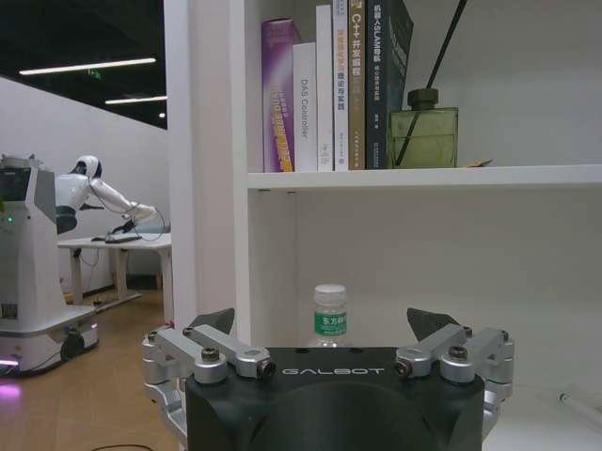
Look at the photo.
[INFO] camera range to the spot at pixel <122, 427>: 1.687 metres.
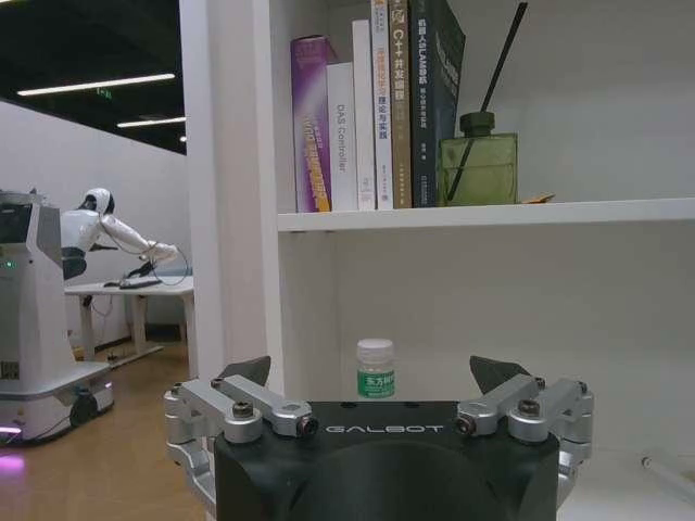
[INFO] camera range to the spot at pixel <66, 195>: 3.750 metres.
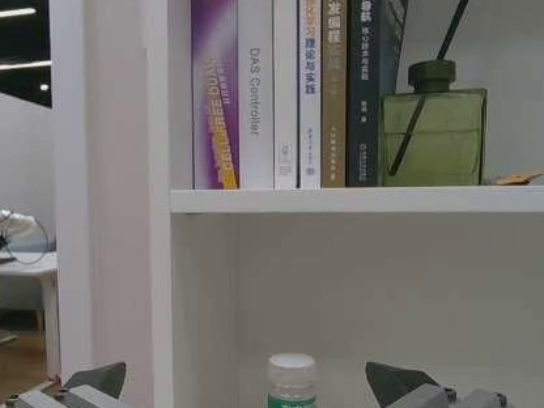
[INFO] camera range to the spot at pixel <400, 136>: 0.485 metres.
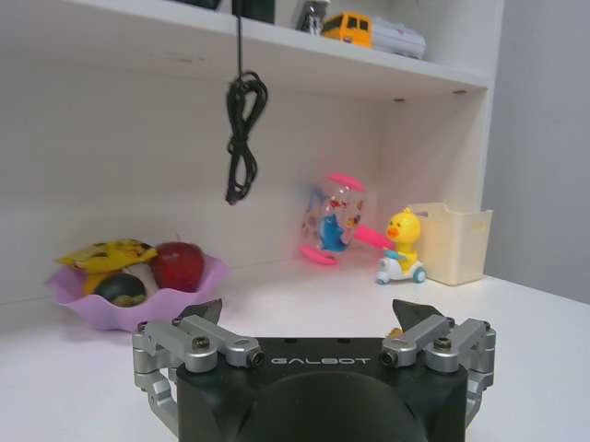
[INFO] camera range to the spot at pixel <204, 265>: 0.514 metres.
